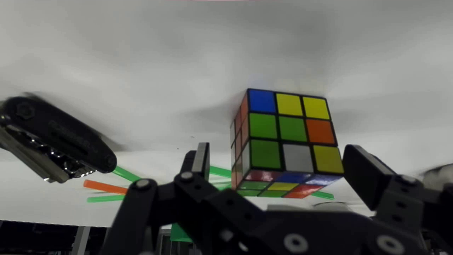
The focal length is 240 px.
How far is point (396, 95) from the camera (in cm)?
15.8
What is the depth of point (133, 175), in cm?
28.5
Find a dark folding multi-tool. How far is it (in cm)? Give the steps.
Location: (64, 141)
Endpoints: (35, 172), (69, 115)
Size in the image = √((69 − 35)² + (172 − 115)²) = 66 px
Actual size ≈ 4.7 cm
Distance from the camera = focal length × actual size / size in the image = 240 × 4.7 / 66 = 17.1 cm
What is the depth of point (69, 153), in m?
0.170
